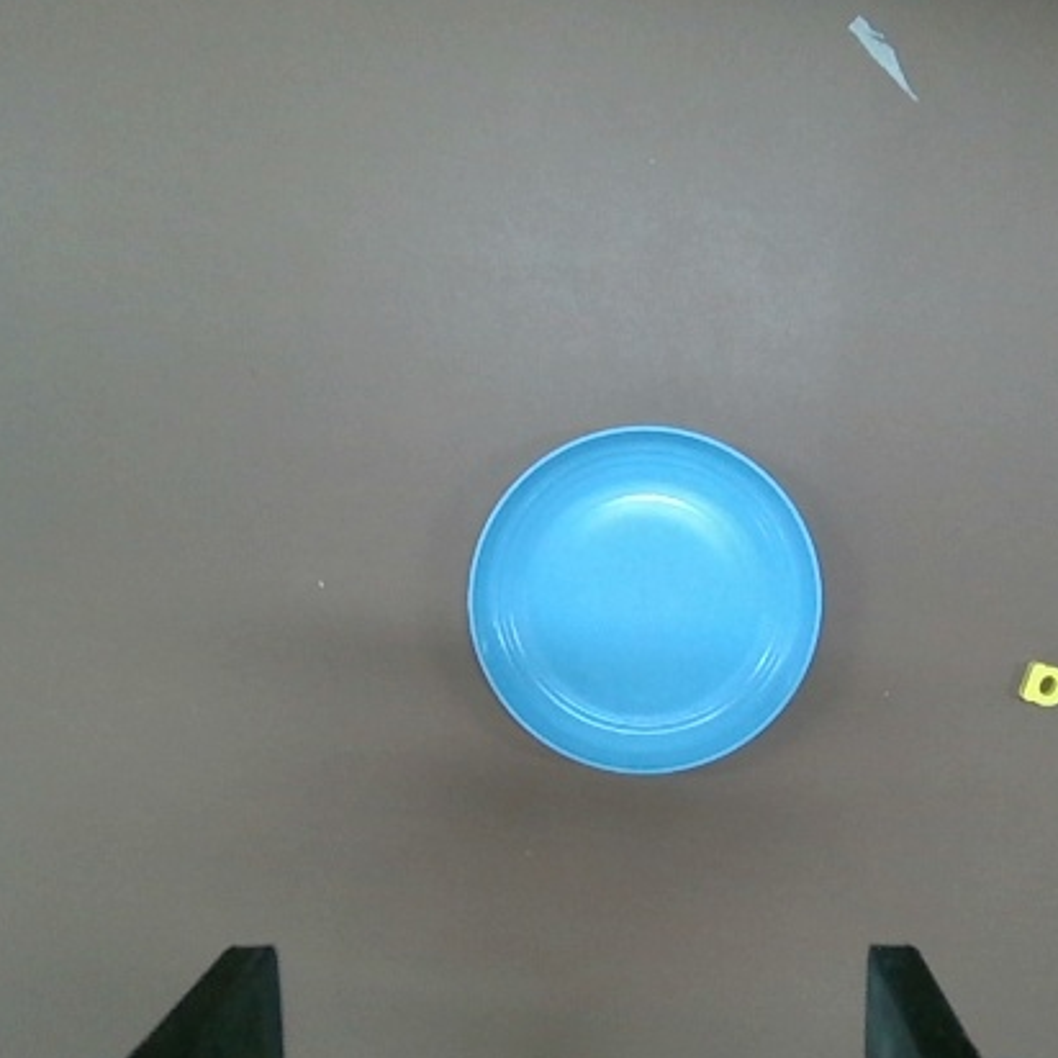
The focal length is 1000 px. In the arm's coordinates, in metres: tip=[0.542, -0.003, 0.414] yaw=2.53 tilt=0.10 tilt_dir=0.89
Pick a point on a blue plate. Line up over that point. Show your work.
Blue plate: at (645, 568)
Spot straight below the gripper: (626, 569)
Offset right in the image ≈ 0.011 m
Offset up in the image ≈ -0.001 m
Image right, in the arm's axes = (cos(yaw), sin(yaw)) = (cos(2.53), sin(2.53)) = (-0.819, 0.574)
Image up, in the arm's axes = (-sin(yaw), cos(yaw)) = (-0.574, -0.819)
Move = offset right × image right + offset up × image up = 0.011 × (-0.819, 0.574) + (-0.001) × (-0.574, -0.819) = (-0.008, 0.007) m
Target = tip + move = (0.542, -0.003) + (-0.008, 0.007) = (0.534, 0.004) m
Distance to move = √((-0.008)² + 0.007²) = 0.011 m
Lined up before the move (within 0.02 m)? 0.011 < 0.02, so yes
